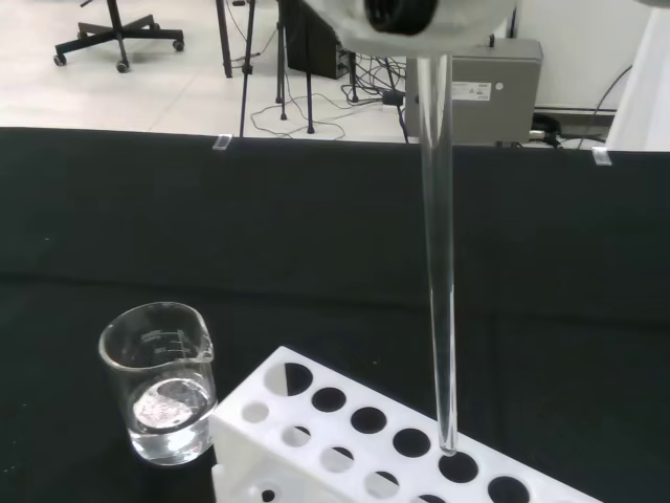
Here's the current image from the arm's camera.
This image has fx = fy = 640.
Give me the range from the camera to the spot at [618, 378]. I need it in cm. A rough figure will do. I'd say 51 cm.
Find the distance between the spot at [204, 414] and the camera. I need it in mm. 444 mm.
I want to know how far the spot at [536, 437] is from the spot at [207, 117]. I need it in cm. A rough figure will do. Around 253 cm, point to point.
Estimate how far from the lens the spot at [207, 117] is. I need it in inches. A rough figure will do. The camera is 110 in from the spot at [207, 117].
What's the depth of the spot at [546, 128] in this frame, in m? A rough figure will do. Close to 2.45 m.
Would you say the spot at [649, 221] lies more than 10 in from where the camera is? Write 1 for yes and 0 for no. 1
